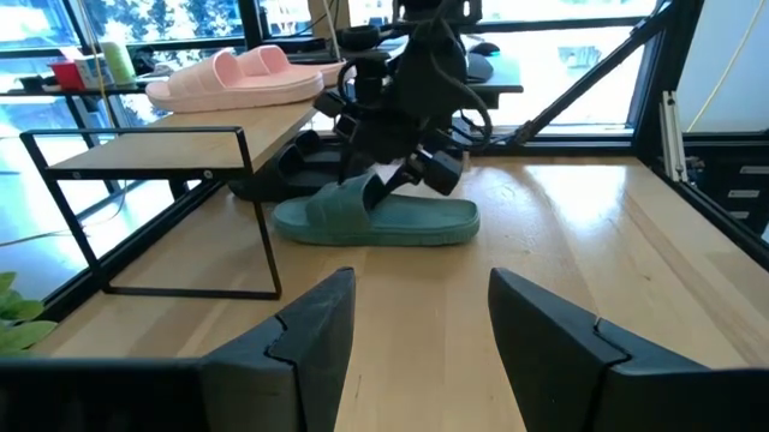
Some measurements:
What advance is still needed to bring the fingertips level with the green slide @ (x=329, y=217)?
34.6cm forward.
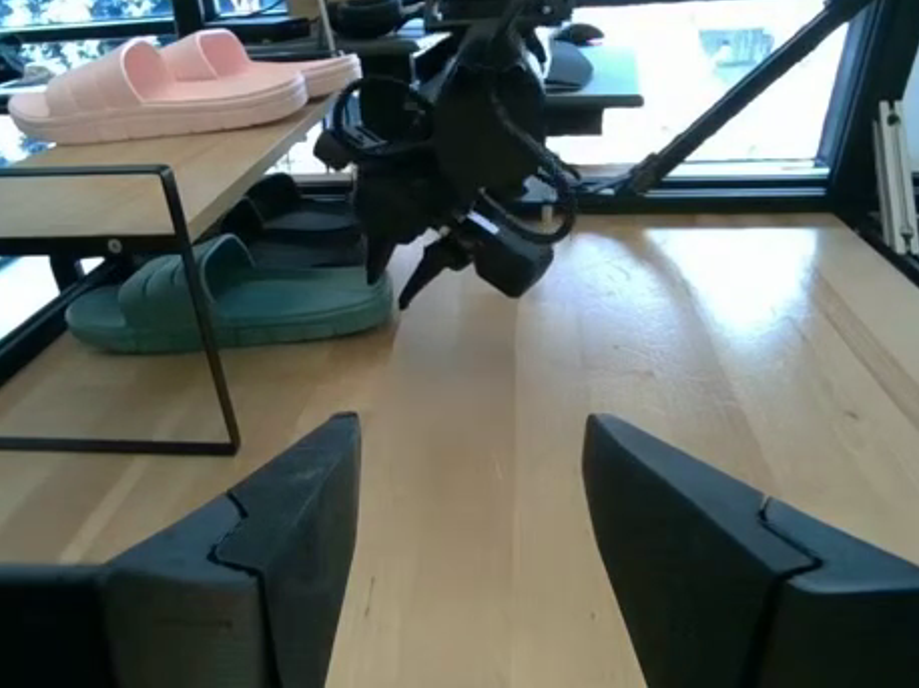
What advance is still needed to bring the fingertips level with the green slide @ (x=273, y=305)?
39.4cm forward.
